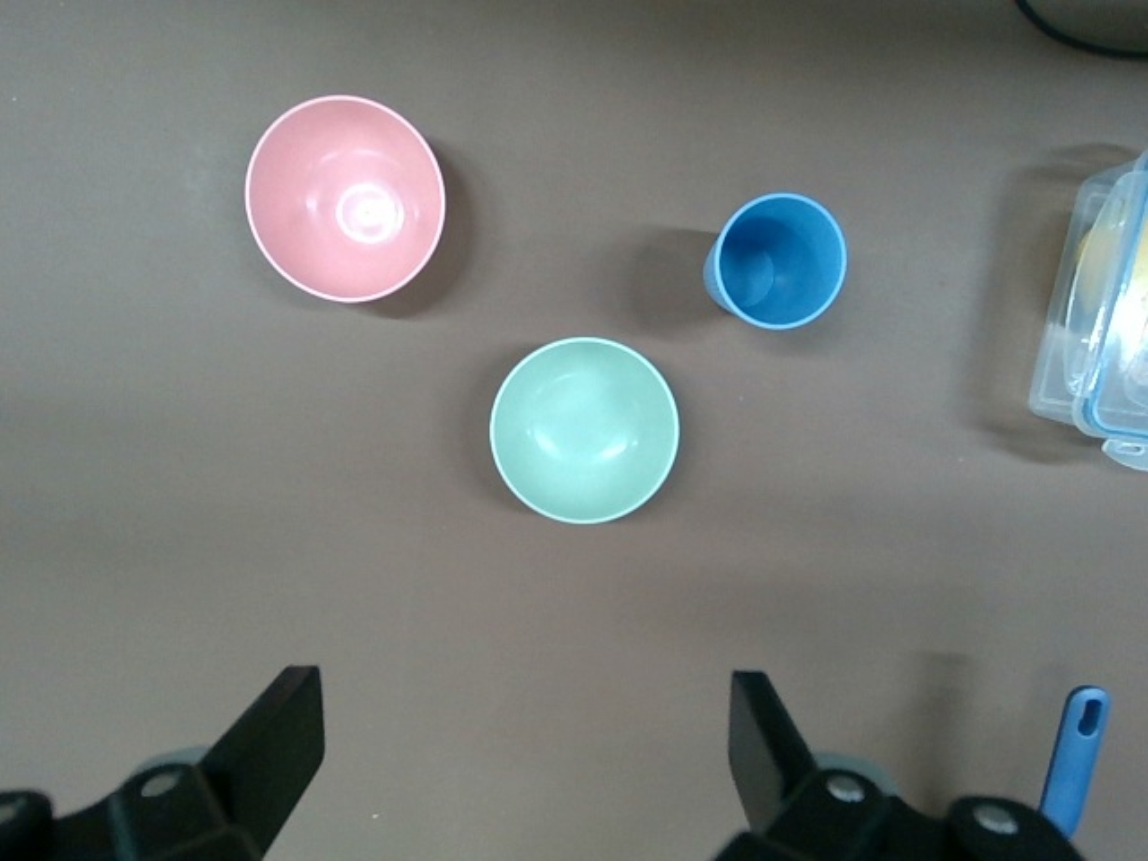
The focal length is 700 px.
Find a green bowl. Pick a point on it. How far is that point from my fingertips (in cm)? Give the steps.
Where the fingertips would meet: pixel (532, 686), depth ≈ 16.4 cm
Green bowl: pixel (583, 417), depth ≈ 54.5 cm
Forward = object depth - fingertip depth = 54.5 - 16.4 = 38.1 cm
Right of the fingertips ≈ 1.5 cm
Down from the fingertips ≈ -7.3 cm
Straight-line distance = sqrt(forward^2 + right^2 + down^2) = sqrt(38.1^2 + 1.5^2 + (-7.3)^2) = 38.8 cm
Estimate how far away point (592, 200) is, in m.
0.525
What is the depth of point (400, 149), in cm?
48.6
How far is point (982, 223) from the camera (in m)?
0.534
